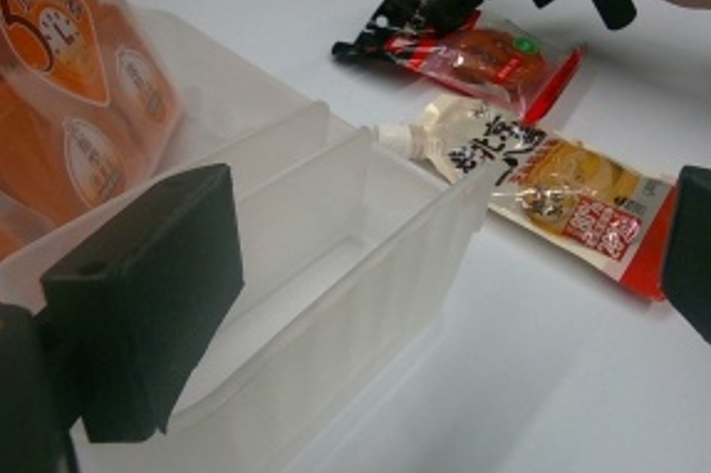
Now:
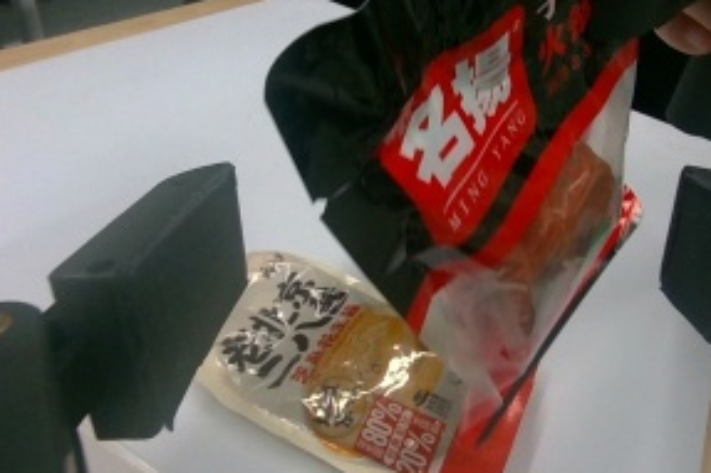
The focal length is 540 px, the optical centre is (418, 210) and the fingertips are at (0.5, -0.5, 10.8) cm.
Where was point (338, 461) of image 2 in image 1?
[549, 236]
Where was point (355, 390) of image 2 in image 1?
[563, 190]
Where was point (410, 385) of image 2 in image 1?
[610, 191]
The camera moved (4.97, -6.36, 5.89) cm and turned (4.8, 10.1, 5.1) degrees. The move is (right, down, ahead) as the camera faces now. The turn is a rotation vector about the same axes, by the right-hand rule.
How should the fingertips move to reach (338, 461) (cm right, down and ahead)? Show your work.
Same point in image 1: (549, 236)
Lens distortion: small
Without the rotation = (549, 236) rotated by (-4.8, -10.1, -5.1) degrees = (456, 273)
Shift in y = 273 - 461 = -188 px
Pixels from centre = 273 - 210 = 63 px
Depth = (focal length * move down - pixels from centre * move ahead) / shift = (540 * (-6.36) - 63 * 5.89) / (-188) = (-3434.4 - 371.07) / (-188) = -3805.47 / (-188) = 20.2 cm
Right of the camera = (x - centre x) * depth / focal length = (338 - 418) * 20.2 / 540 = -3.0 cm
Down from the camera = (y - centre y) * depth / focal length = (461 - 210) * 20.2 / 540 = 9.4 cm
Offset = (right, down, depth) - fingertips = (-3.0, 9.4, 20.2) - (0.5, -0.5, 10.8) = (-3.5, 9.9, 9.4) cm
Is that point where the fingertips would close? no
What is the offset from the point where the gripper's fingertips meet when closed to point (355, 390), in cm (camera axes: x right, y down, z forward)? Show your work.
Same point in image 1: (563, 190)
Lens distortion: small
Without the rotation = (563, 190) rotated by (-4.8, -10.1, -5.1) degrees = (464, 227)
Shift in y = 227 - 390 = -163 px
Pixels from centre = 227 - 210 = 17 px
Depth = (focal length * move down - pixels from centre * move ahead) / shift = (540 * (-6.36) - 17 * 5.89) / (-163) = (-3434.4 - 100.13) / (-163) = -3534.53 / (-163) = 21.7 cm
Right of the camera = (x - centre x) * depth / focal length = (355 - 418) * 21.7 / 540 = -2.5 cm
Down from the camera = (y - centre y) * depth / focal length = (390 - 210) * 21.7 / 540 = 7.2 cm
Offset = (right, down, depth) - fingertips = (-2.5, 7.2, 21.7) - (0.5, -0.5, 10.8) = (-3.0, 7.7, 10.9) cm
Is that point where the fingertips would close? no
